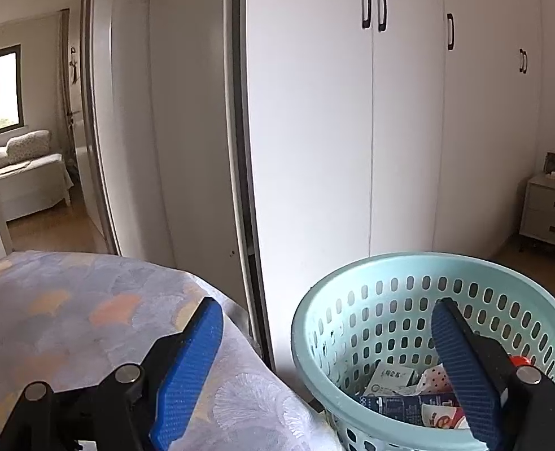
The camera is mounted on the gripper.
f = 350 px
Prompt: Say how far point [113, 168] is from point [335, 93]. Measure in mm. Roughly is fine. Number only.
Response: 719

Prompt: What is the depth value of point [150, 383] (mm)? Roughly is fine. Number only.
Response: 77

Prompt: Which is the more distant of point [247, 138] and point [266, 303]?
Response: point [266, 303]

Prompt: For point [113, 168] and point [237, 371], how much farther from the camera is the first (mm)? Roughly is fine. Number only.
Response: 770

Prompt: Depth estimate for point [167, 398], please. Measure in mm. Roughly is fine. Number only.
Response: 75

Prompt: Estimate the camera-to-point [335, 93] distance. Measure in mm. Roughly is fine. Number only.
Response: 674

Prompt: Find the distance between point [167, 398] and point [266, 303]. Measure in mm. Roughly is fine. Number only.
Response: 650

